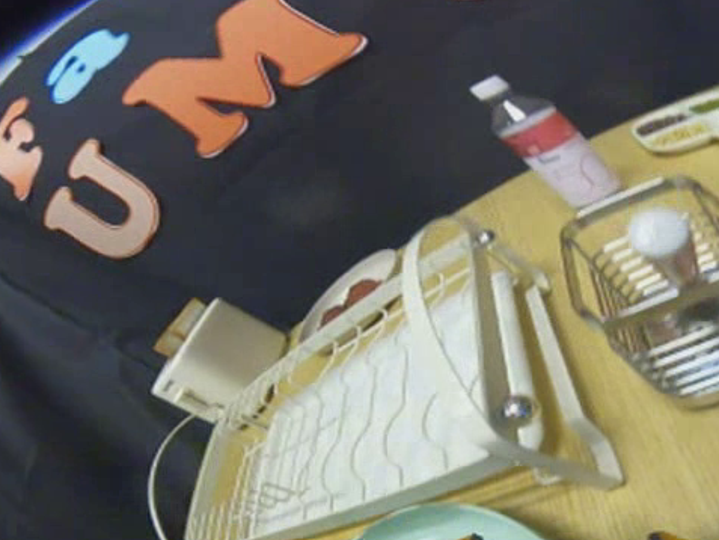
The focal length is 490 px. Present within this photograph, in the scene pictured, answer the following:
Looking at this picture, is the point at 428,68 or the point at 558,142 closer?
the point at 558,142

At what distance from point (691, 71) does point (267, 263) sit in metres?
0.768

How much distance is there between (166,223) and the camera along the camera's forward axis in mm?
879

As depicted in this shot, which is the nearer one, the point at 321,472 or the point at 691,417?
the point at 691,417

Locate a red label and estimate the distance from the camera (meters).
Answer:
(547,139), 0.395 meters

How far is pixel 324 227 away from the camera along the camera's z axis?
83.6 cm

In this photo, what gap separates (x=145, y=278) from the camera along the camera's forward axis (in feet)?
3.144

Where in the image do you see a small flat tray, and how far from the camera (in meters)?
[701,121], 0.386 meters

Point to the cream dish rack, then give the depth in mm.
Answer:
(382, 411), 401 mm

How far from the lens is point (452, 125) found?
2.310ft

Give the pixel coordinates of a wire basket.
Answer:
(683,290)

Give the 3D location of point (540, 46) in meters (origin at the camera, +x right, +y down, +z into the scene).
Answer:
(0.211, -0.377, 0.609)

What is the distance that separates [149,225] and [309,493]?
2.229ft

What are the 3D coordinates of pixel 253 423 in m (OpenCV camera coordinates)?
(-0.145, 0.209, 0.598)

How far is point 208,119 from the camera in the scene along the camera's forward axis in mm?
762

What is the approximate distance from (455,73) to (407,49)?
0.273 ft

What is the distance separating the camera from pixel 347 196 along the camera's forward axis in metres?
0.800

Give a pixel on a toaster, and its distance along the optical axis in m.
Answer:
(219,358), 0.698 m

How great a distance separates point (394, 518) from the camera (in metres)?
0.246

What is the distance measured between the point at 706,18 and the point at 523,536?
0.771 m

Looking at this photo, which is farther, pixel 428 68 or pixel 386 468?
pixel 428 68

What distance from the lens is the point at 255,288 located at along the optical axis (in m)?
0.935
